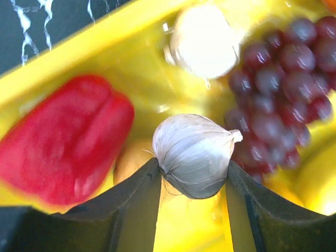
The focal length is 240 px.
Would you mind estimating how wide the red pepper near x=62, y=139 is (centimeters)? I'd estimate 8.1 centimeters.
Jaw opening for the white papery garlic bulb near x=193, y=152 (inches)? The white papery garlic bulb near x=193, y=152: about 1.7 inches.
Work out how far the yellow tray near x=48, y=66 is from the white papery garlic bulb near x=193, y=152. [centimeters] Roughly 9.3 centimeters.
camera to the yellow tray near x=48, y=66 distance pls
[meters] The yellow tray near x=48, y=66 sits about 0.131 meters away.
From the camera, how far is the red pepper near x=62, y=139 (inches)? Estimated at 5.6 inches.
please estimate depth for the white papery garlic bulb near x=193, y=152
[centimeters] 12.3 centimeters, roughly.
